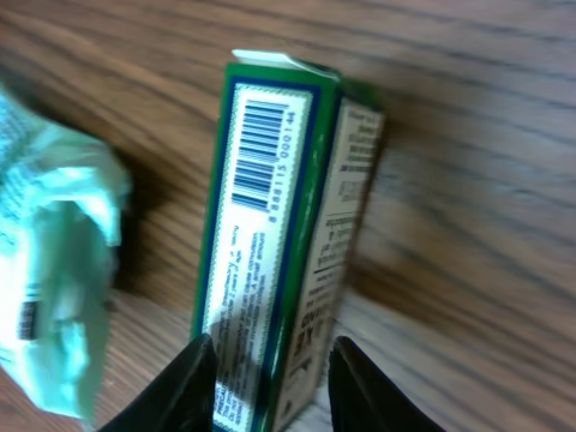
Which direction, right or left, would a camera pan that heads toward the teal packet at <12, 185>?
left
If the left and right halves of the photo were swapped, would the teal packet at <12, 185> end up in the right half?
yes
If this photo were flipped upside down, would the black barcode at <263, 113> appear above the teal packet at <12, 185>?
no
